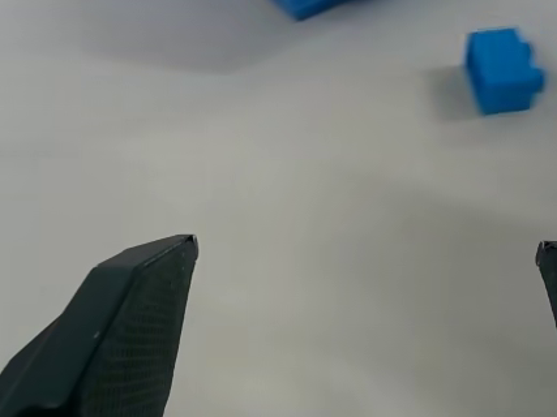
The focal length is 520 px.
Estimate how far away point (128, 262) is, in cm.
7.8
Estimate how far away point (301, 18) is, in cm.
24.0
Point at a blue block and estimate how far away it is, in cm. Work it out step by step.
Position in the image: (504, 71)
Edge pixels: (469, 74), (536, 66)
Size in pixels = √((536 - 469)² + (74 - 66)²) = 67 px
Actual size ≈ 2.4 cm
Distance = focal length · actual size / size in pixels = 520 · 2.4 / 67 = 18.6 cm
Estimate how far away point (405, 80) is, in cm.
20.4
